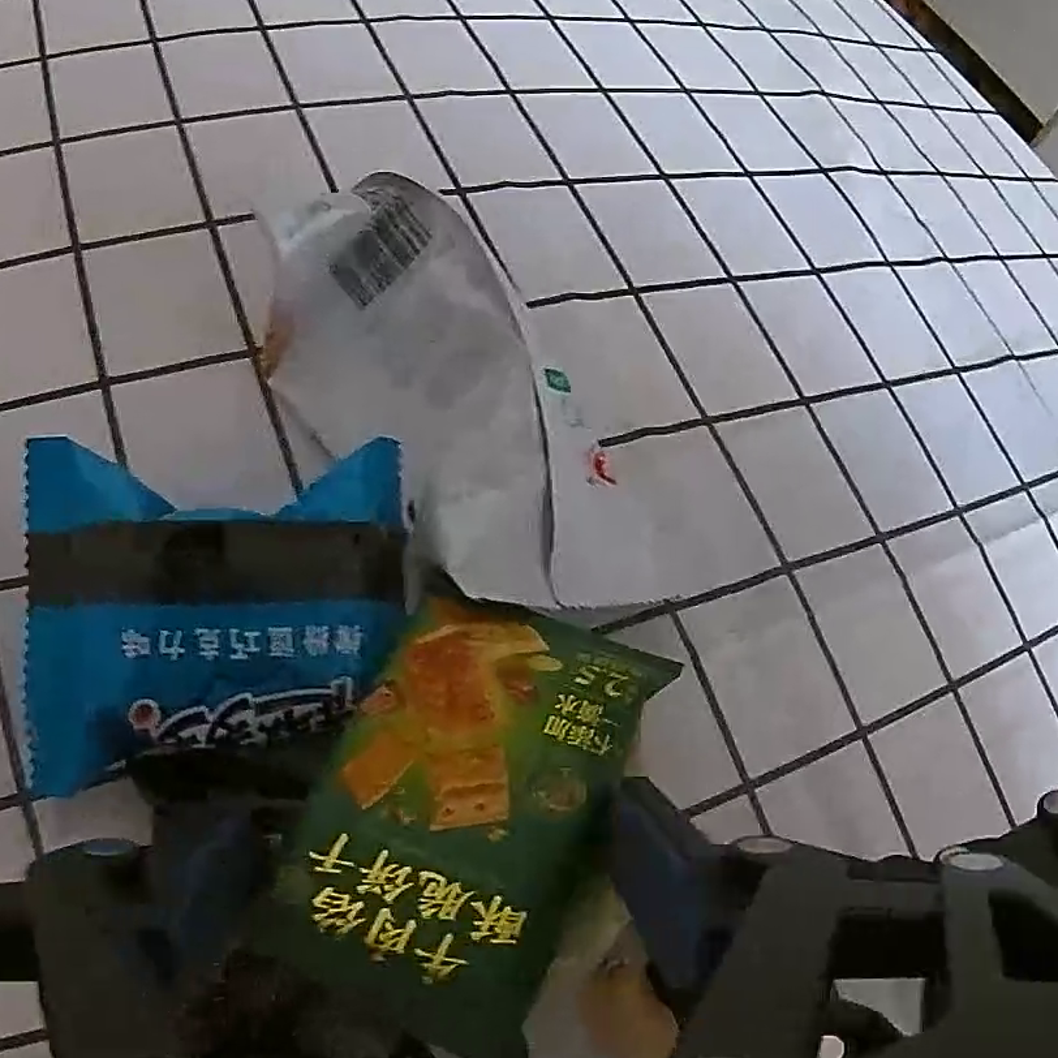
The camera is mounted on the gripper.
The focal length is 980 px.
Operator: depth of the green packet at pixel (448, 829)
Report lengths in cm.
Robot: 14.9
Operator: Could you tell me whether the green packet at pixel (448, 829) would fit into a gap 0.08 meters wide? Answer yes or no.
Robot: yes
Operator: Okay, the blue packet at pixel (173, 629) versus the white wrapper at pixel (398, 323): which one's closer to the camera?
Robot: blue packet
